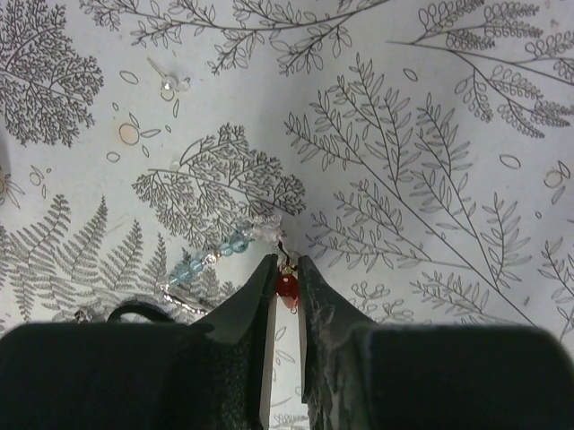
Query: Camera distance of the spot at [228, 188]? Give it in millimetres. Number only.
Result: 147
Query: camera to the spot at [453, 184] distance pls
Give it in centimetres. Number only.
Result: 13.1
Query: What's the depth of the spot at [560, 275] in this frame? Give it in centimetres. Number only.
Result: 13.6
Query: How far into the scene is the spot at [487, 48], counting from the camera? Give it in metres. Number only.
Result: 0.113
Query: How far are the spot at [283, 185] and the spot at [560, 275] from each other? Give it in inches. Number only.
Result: 4.5
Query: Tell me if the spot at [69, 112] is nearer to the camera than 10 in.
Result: yes
